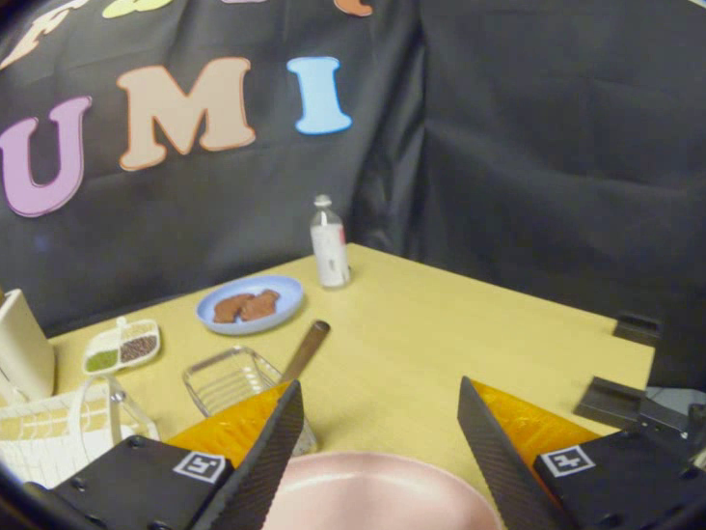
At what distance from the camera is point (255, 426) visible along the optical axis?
9.7 centimetres

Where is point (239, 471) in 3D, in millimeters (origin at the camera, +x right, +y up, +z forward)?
(-35, -68, 68)

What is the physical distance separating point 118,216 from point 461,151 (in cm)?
107.6

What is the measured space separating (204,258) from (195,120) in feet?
1.401

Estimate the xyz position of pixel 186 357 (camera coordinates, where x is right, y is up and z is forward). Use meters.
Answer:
(-0.268, -0.166, 0.433)

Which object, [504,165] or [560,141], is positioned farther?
[504,165]

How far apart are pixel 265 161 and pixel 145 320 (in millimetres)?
569

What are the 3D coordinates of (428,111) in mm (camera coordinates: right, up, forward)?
(268, 662, 1028)

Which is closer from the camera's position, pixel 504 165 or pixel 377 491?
pixel 377 491

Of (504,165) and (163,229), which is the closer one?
(163,229)

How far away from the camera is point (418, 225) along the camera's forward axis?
1.176m

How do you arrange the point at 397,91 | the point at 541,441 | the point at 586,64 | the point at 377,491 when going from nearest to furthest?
the point at 541,441, the point at 377,491, the point at 586,64, the point at 397,91

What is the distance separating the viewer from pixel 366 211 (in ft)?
3.466

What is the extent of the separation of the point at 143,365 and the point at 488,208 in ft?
3.478

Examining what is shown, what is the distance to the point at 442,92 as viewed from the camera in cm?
95.9

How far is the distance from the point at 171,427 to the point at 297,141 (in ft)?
2.809

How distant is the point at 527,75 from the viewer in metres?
0.710

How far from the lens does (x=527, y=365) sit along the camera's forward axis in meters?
0.317

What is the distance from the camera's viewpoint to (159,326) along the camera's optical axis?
551mm

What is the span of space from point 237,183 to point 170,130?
0.263m

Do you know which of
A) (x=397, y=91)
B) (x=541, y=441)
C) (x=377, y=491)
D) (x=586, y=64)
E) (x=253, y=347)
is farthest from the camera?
(x=397, y=91)

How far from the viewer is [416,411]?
0.284 m

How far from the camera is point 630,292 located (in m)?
0.663
